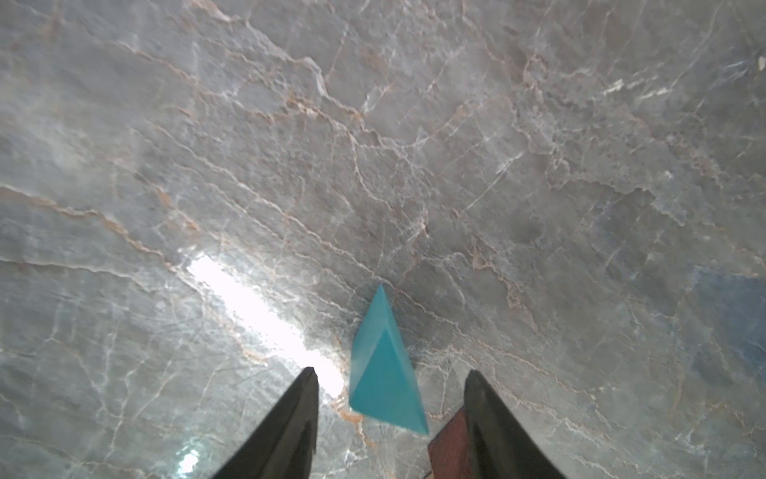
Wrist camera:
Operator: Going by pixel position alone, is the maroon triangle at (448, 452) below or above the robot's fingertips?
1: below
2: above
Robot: 1
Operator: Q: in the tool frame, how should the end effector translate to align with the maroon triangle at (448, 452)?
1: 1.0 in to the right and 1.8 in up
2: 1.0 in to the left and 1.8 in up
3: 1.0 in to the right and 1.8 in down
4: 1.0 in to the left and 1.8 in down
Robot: 3
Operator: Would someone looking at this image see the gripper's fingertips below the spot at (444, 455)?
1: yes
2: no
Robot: 2
